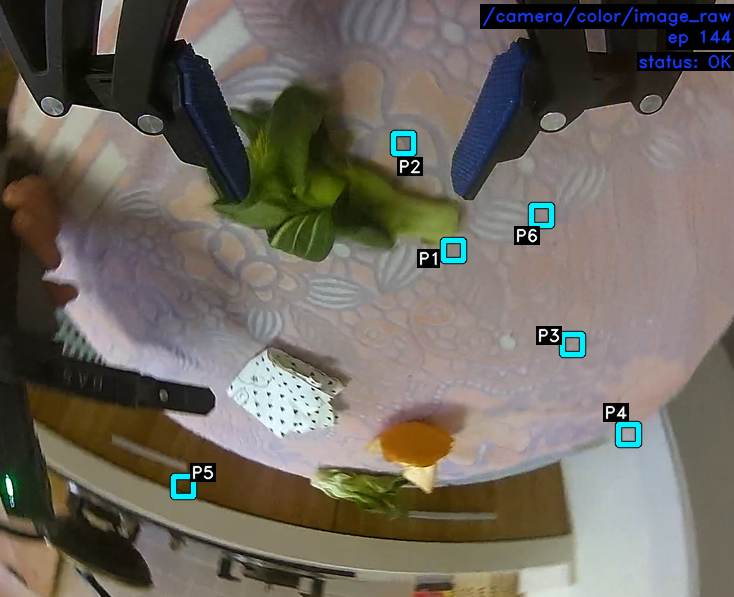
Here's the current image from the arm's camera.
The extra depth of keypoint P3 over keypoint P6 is 55 mm.
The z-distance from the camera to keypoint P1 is 180 mm.
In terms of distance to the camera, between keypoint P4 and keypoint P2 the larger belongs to keypoint P4.
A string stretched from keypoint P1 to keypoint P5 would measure 506 mm.
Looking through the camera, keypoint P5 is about 436 mm away.
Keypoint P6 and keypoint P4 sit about 450 mm from each other.
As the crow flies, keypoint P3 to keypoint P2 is 171 mm.
